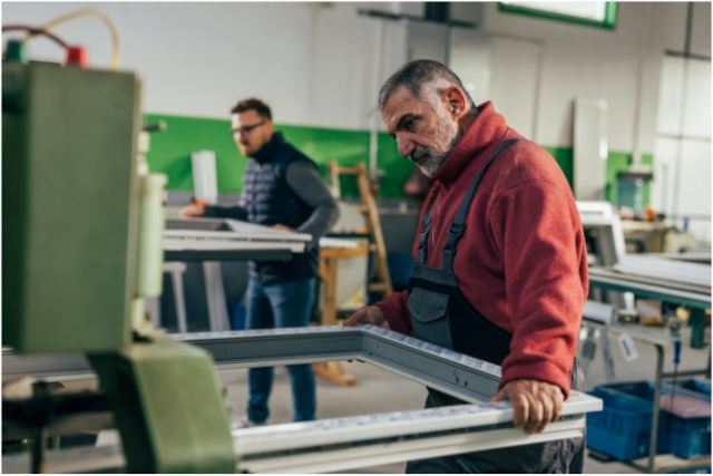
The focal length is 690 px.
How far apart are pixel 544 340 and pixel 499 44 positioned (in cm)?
615

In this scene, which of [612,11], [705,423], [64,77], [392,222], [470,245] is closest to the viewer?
[64,77]

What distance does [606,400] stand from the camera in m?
3.38

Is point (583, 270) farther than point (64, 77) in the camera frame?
Yes

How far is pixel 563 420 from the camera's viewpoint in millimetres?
1139

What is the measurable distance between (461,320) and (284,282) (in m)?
1.79

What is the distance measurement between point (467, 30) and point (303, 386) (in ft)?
13.8

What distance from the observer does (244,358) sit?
1.50 metres

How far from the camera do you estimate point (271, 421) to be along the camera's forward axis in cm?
354

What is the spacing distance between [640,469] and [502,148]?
240 centimetres

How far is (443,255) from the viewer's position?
1.45 meters

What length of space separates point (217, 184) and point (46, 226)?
4869 mm

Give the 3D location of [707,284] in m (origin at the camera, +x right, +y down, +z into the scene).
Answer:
(1.56, 0.21, 3.05)

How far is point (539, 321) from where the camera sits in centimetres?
115

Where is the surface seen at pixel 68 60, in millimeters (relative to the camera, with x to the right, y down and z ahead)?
(-322, -198, 765)

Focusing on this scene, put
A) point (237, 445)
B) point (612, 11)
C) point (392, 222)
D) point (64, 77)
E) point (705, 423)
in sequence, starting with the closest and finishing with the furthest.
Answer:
point (64, 77)
point (237, 445)
point (705, 423)
point (392, 222)
point (612, 11)

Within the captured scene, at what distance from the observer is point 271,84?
569cm

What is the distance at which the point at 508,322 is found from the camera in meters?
1.39

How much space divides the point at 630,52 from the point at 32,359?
7.71 metres

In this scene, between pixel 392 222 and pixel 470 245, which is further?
pixel 392 222

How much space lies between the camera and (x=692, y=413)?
3176mm

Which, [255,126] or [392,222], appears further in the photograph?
[392,222]

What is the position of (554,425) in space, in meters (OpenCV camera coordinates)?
(0.33, 0.31, 1.13)
